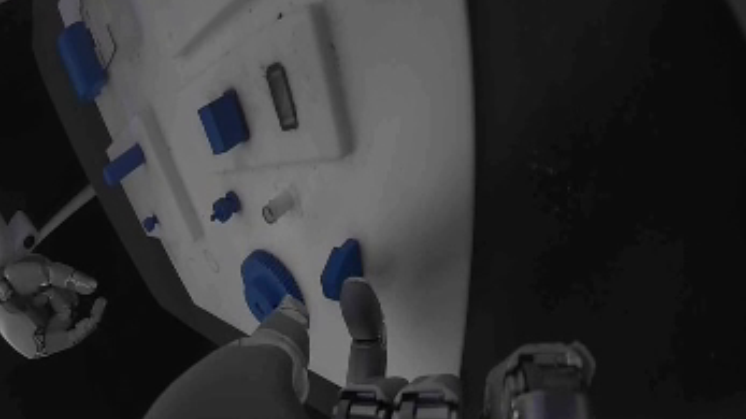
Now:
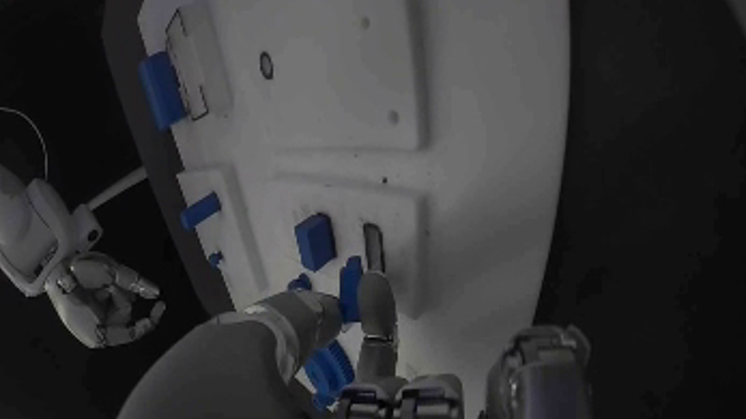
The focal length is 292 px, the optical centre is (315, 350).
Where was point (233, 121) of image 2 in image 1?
[144, 56]
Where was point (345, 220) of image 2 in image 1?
[248, 81]
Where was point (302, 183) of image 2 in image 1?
[205, 71]
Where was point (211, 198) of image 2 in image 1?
[134, 150]
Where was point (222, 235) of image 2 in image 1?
[153, 193]
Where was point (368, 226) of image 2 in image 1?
[271, 70]
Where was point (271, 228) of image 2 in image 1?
[193, 155]
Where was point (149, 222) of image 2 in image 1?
[103, 240]
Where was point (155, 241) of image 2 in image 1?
[112, 258]
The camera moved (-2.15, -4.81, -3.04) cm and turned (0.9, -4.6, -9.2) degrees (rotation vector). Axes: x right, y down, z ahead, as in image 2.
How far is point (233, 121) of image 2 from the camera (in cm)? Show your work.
In image 1: (144, 56)
Lens distortion: too large to triangulate
Depth by eye ≈ 19.4 cm
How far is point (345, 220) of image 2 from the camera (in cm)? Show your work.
In image 1: (248, 81)
Lens distortion: too large to triangulate
Depth by eye ≈ 14.7 cm
